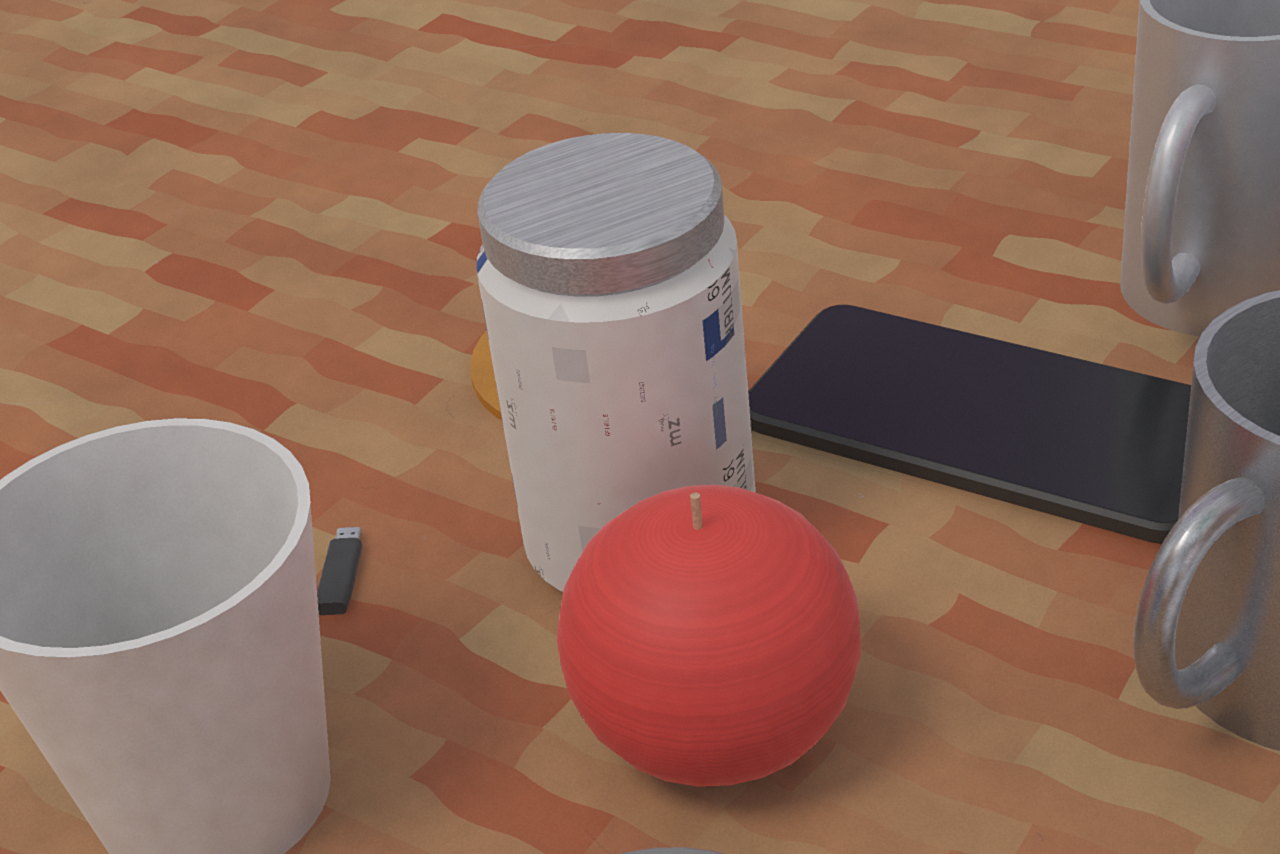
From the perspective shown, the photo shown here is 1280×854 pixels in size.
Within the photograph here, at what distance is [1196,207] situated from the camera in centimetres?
62.5

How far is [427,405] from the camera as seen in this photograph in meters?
0.664

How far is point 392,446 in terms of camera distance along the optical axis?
0.647m

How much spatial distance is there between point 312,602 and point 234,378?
0.234 metres

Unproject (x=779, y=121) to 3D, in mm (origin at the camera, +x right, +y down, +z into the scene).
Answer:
(61, -133, 812)

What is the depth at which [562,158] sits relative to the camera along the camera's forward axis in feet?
1.749

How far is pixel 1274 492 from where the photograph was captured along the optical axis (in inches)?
17.83

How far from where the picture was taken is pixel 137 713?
1.455 ft

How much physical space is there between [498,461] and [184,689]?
20.7 centimetres

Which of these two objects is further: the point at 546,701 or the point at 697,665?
the point at 546,701

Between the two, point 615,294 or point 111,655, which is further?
point 615,294

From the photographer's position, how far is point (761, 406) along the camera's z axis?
24.84 inches

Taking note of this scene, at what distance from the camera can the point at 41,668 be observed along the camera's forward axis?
0.433 metres

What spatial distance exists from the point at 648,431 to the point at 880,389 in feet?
0.446

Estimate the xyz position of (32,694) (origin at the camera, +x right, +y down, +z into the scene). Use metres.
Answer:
(-0.144, 0.064, 0.443)

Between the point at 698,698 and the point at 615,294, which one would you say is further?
the point at 615,294

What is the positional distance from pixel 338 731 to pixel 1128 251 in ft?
1.069
